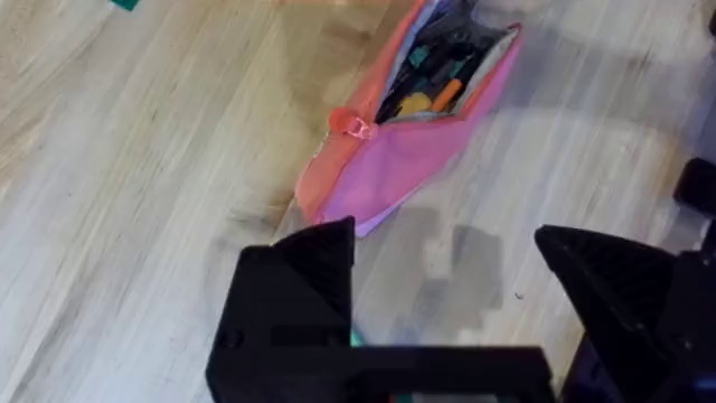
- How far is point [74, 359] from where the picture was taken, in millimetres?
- 344 mm
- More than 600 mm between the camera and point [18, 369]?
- no
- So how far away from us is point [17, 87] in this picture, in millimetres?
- 366 mm
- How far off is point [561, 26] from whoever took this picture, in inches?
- 15.5 in
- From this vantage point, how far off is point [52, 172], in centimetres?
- 36.0 cm
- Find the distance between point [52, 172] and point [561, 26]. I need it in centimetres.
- 48.9 cm
